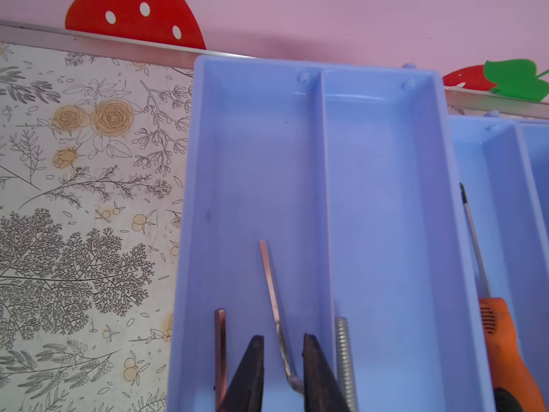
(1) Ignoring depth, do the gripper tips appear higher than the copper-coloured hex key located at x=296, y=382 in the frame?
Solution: yes
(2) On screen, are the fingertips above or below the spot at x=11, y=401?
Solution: above
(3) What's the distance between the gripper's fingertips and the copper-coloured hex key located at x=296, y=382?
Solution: 24 mm
